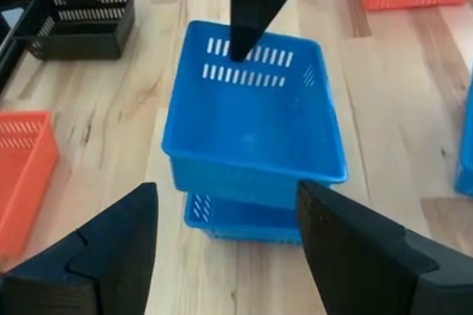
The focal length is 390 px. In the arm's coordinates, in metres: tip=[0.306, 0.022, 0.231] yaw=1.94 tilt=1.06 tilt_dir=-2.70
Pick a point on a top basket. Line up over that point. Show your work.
Top basket: at (255, 111)
Going straight down, the gripper lands: below the image
Error right in the image ≈ 0.025 m
Error up in the image ≈ 0.181 m
Image right, in the arm's axes = (cos(yaw), sin(yaw)) = (cos(1.94), sin(1.94)) = (-0.361, 0.933)
Image up, in the arm's axes = (-sin(yaw), cos(yaw)) = (-0.933, -0.361)
Move = error right × image right + error up × image up = 0.025 × (-0.361, 0.933) + 0.181 × (-0.933, -0.361) = (-0.178, -0.042) m
New position = tip + move = (0.306, 0.022) + (-0.178, -0.042) = (0.128, -0.020) m
Distance to move = √((-0.178)² + (-0.042)²) = 0.183 m
Lined up to begin with (within 0.02 m)? 0.183 ≥ 0.02, so no
